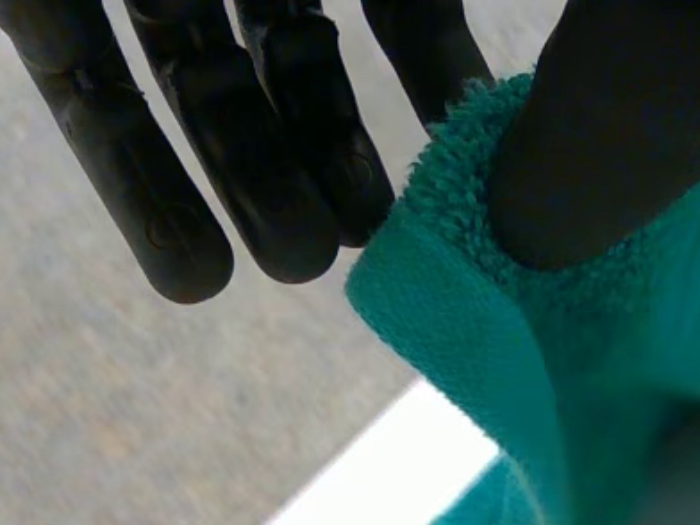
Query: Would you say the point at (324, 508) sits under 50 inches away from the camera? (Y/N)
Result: Y
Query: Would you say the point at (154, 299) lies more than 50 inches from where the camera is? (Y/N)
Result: N
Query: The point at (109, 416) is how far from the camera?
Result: about 23.6 inches
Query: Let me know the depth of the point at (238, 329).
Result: about 24.8 inches
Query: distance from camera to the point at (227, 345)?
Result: about 24.7 inches
